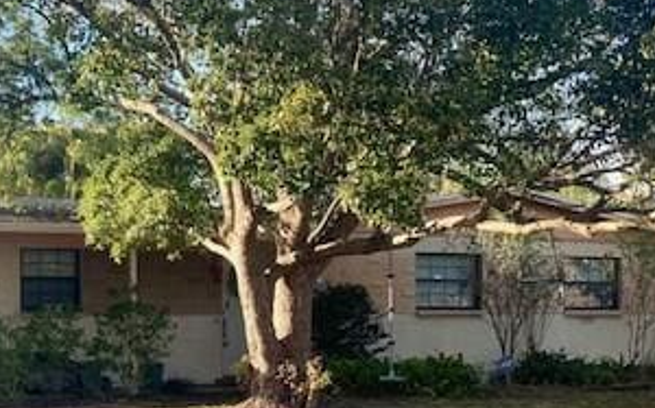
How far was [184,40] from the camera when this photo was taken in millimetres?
11329

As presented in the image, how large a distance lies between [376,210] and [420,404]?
615 centimetres

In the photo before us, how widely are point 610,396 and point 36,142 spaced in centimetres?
1014

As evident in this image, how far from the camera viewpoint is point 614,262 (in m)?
22.0

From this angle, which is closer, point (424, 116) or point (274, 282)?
point (424, 116)

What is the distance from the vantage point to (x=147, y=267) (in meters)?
17.4

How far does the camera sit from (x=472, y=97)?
10.4 metres

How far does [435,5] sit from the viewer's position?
10313 millimetres

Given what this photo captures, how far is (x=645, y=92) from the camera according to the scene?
36.7 feet

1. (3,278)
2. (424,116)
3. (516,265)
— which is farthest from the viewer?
(516,265)

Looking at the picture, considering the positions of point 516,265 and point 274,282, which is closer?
point 274,282

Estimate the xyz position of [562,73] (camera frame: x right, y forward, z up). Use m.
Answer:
(2.39, 11.27, 1.34)

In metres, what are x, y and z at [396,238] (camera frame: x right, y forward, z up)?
(0.86, 13.76, -0.44)

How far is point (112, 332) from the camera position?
15.8 meters

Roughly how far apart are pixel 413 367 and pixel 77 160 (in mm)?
6152

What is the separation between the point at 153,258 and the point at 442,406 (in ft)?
17.3

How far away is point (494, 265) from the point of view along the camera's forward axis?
64.3ft

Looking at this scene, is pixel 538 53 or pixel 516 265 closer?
pixel 538 53

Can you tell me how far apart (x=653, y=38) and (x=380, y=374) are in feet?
26.6

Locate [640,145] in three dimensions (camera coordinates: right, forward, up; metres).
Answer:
(3.29, 11.67, 0.62)

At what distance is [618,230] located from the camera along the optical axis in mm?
13545

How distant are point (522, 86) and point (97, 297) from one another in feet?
27.6

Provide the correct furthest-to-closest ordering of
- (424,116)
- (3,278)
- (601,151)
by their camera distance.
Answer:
1. (3,278)
2. (601,151)
3. (424,116)
